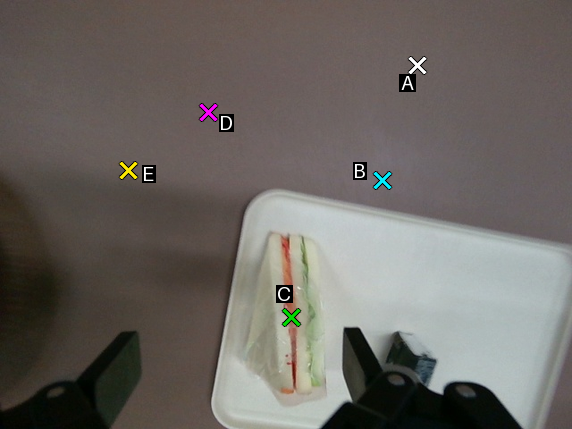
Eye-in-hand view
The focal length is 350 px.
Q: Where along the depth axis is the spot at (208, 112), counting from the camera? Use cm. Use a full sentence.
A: The camera's distance to the spot at (208, 112) comes out to 34.7cm.
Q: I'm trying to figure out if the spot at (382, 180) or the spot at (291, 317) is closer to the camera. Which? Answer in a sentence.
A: Of the spot at (382, 180) and the spot at (291, 317), nearest the camera position is the spot at (291, 317).
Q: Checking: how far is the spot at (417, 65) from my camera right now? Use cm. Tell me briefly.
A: The camera is separated from the spot at (417, 65) by 35.3cm.
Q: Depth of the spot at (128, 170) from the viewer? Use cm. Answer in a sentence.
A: Along the camera's viewing axis, the spot at (128, 170) is 34.9cm out.
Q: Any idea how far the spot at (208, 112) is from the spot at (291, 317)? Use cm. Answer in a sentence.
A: The estimated distance from the spot at (291, 317) to the spot at (208, 112) is 21.6cm.
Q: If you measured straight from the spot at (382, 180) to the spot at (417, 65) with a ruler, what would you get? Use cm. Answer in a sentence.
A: Going straight from the spot at (382, 180) to the spot at (417, 65) covers 12.3cm.
